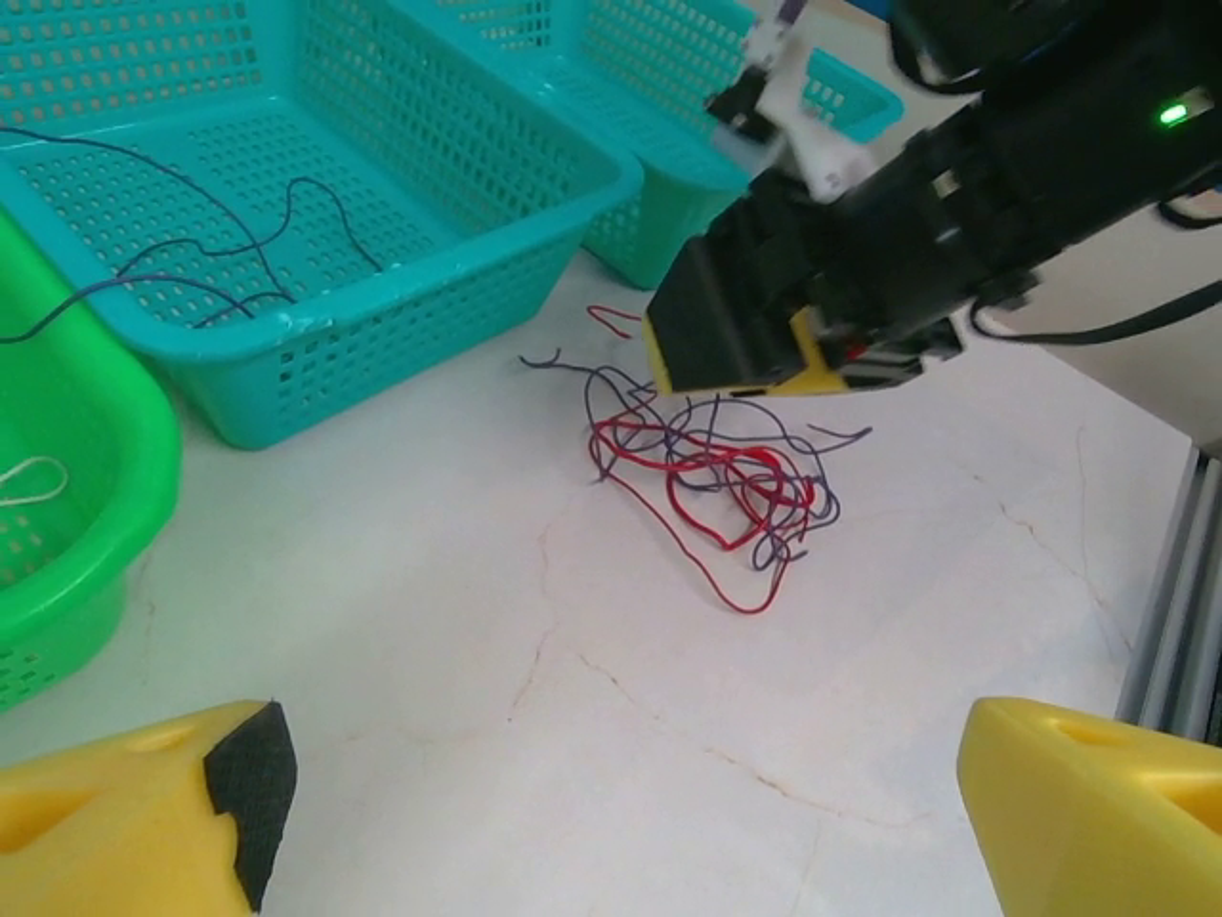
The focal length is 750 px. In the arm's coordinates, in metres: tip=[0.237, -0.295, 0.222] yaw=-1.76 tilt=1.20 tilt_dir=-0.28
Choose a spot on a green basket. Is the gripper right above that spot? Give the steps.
Green basket: pixel (83, 405)
Spot straight below the gripper: below the image
Gap right in the image ~ -0.160 m
Gap up in the image ~ 0.148 m
Image right, in the arm's axes = (cos(yaw), sin(yaw)) = (cos(-1.76), sin(-1.76)) = (-0.188, -0.982)
Image up, in the arm's axes = (-sin(yaw), cos(yaw)) = (0.982, -0.188)
Move = gap right * image right + gap up * image up = -0.160 * (-0.188, -0.982) + 0.148 * (0.982, -0.188) = (0.175, 0.129) m
Goal = tip + move = (0.237, -0.295) + (0.175, 0.129) = (0.412, -0.166) m
Length of the move = sqrt(0.175**2 + 0.129**2) = 0.217 m
Lined up (within 0.02 m)? 0.217 >= 0.02, so no
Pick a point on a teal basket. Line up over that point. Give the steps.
Teal basket: pixel (472, 191)
Spot straight below the gripper: below the image
Gap right in the image ~ -0.056 m
Gap up in the image ~ 0.398 m
Image right, in the arm's axes = (cos(yaw), sin(yaw)) = (cos(-1.76), sin(-1.76)) = (-0.188, -0.982)
Image up, in the arm's axes = (-sin(yaw), cos(yaw)) = (0.982, -0.188)
Move = gap right * image right + gap up * image up = -0.056 * (-0.188, -0.982) + 0.398 * (0.982, -0.188) = (0.401, -0.020) m
Goal = tip + move = (0.237, -0.295) + (0.401, -0.020) = (0.638, -0.315) m
Length of the move = sqrt(0.401**2 + (-0.020)**2) = 0.401 m
Lined up before moving (within 0.02 m)? 0.401 >= 0.02, so no
